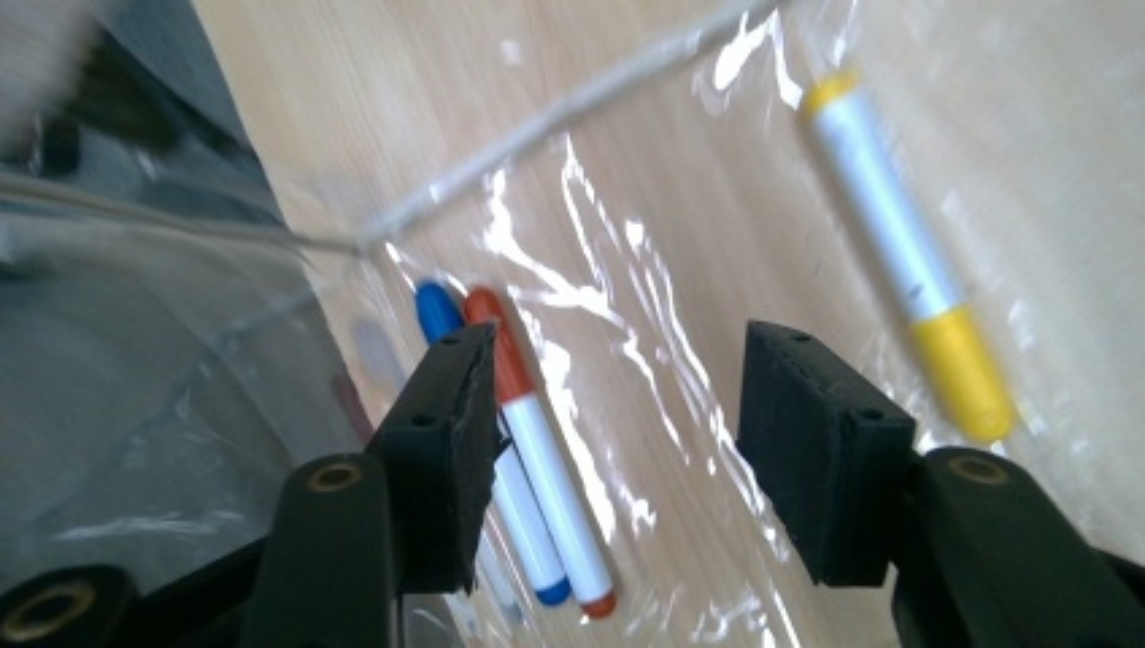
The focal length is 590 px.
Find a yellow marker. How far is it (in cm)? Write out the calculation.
Position in the image: (960, 363)
Opposite edges: (824, 86), (995, 438)
Size in pixels = √((995 − 824)² + (438 − 86)²) = 391 px
True size ≈ 13.1 cm
Depth = focal length × true size / size in pixels = 590 × 13.1 / 391 = 19.8 cm
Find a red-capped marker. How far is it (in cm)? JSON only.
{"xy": [522, 411], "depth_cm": 22.0}
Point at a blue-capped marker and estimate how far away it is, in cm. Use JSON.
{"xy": [438, 317], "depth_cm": 22.7}
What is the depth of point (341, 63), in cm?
24.6
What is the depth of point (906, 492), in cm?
7.0
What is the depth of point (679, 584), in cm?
22.5
